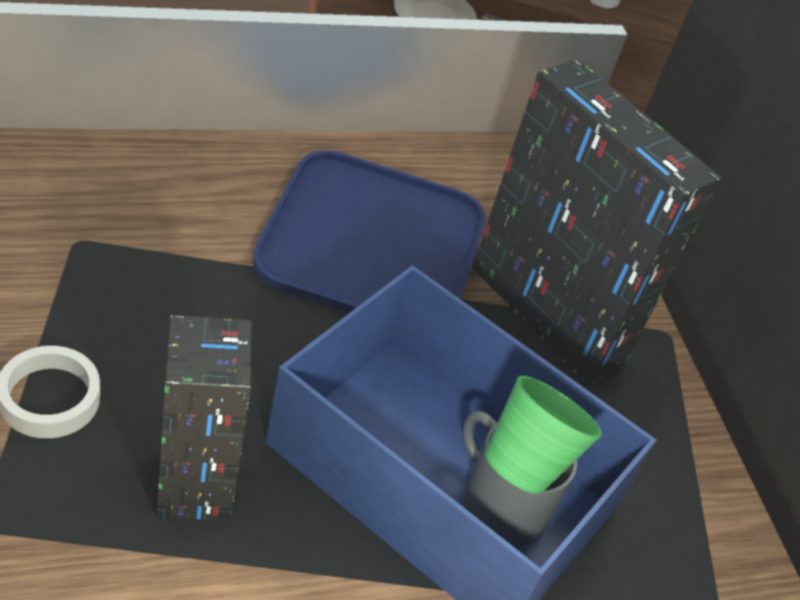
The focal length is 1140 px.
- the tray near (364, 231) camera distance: 1.361 m.
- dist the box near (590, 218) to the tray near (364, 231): 0.307 m.
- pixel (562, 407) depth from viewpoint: 1.059 m.
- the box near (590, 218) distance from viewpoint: 1.166 m.
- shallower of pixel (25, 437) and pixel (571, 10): Pixel (25, 437).
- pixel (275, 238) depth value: 1.324 m.
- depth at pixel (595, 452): 1.128 m.
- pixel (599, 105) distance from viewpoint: 1.130 m.
